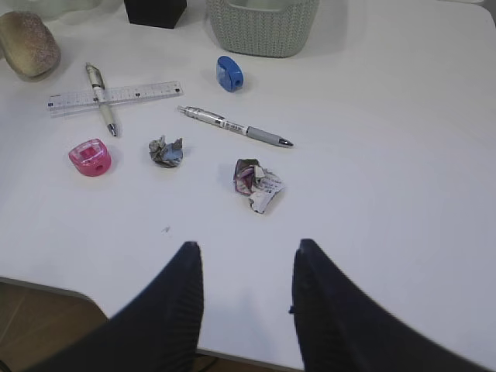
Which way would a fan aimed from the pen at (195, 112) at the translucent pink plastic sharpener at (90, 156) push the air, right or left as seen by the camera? Left
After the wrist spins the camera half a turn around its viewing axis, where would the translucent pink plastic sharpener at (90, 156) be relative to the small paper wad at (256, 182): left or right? Right
